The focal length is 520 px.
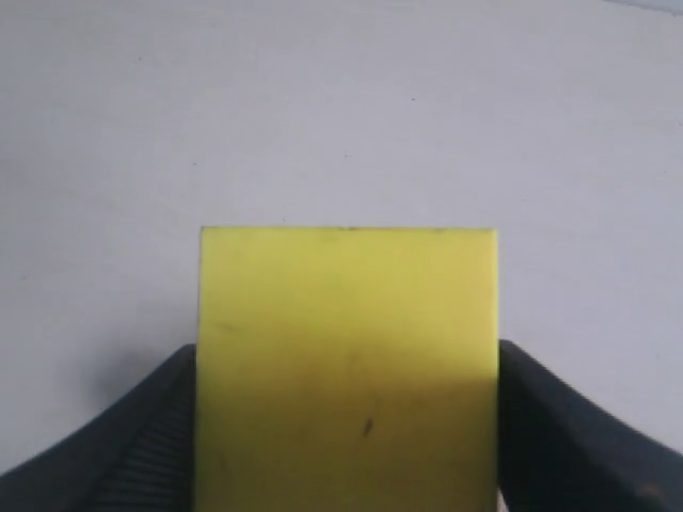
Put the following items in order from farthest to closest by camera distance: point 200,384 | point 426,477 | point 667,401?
point 667,401 → point 200,384 → point 426,477

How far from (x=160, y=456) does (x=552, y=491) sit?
60 mm

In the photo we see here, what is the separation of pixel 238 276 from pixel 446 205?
30.2cm

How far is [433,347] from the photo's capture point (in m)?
0.10

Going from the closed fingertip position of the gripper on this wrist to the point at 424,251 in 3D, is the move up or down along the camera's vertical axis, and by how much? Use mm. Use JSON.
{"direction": "up", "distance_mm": 31}

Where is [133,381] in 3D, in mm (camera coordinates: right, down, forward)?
(-144, 103, 371)

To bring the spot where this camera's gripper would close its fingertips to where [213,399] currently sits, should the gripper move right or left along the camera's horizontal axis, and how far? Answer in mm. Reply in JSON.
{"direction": "left", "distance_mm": 25}

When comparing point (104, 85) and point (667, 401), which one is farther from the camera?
point (104, 85)

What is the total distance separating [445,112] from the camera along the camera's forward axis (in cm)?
40.7

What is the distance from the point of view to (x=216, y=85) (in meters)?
0.44

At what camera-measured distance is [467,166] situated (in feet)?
1.28

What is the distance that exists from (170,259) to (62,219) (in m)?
0.10

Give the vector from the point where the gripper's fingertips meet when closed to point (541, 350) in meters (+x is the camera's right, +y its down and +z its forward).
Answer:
(0.129, 0.041, 0.222)

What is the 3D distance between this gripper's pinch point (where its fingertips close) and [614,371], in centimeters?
27.7

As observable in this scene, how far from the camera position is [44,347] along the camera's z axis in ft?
1.27

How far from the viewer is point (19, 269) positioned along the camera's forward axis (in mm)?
412

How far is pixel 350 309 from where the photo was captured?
9.8 cm

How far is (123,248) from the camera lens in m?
0.41

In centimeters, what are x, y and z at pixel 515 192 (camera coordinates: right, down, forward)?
(12.7, -3.1, 37.9)

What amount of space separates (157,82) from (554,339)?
37.2 centimetres

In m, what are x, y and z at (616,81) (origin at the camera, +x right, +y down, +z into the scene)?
(0.206, -0.115, 0.396)

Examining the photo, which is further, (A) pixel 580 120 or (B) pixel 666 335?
(A) pixel 580 120

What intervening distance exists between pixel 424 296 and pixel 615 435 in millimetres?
37

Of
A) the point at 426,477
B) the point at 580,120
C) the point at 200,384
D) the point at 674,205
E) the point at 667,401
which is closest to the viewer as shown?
the point at 426,477

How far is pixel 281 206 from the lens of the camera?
1.312ft

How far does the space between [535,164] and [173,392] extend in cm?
34.7

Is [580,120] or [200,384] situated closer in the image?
[200,384]
